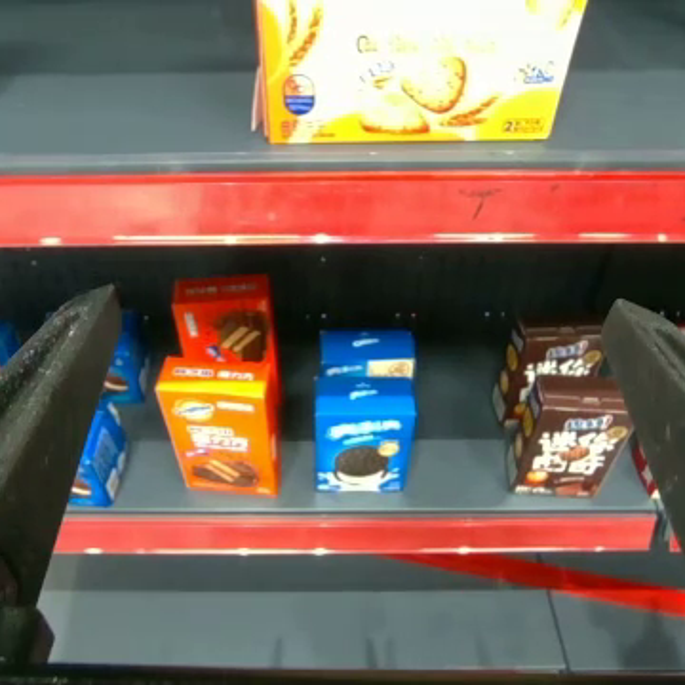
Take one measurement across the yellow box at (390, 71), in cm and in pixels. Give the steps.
Real size: about 16.6 cm
Edge pixels: (261, 71), (566, 71)
Apparent size = 566 - 261 = 305 px
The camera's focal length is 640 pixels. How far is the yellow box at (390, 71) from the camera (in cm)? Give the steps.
Distance from the camera = focal length * real size / apparent size = 640 * 16.6 / 305 = 34.8 cm
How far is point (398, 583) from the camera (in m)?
1.00
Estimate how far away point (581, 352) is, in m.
0.65
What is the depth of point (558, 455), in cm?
61.8
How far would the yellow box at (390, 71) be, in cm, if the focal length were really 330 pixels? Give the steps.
Distance from the camera = focal length * real size / apparent size = 330 * 16.6 / 305 = 18.0 cm
